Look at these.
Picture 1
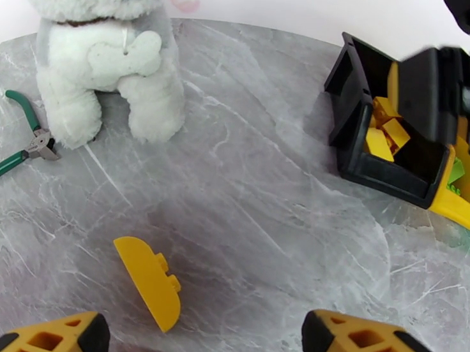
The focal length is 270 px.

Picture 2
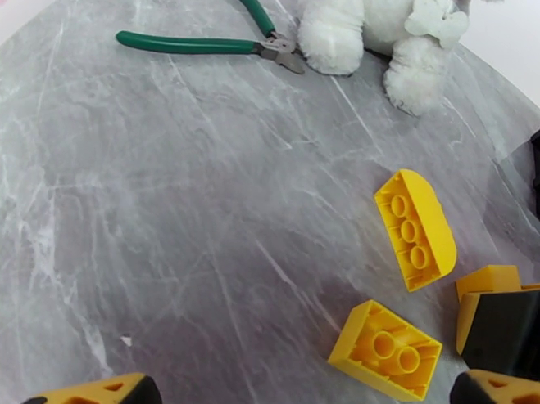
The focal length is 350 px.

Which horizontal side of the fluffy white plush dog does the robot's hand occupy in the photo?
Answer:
left
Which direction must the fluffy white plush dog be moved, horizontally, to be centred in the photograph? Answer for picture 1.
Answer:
right
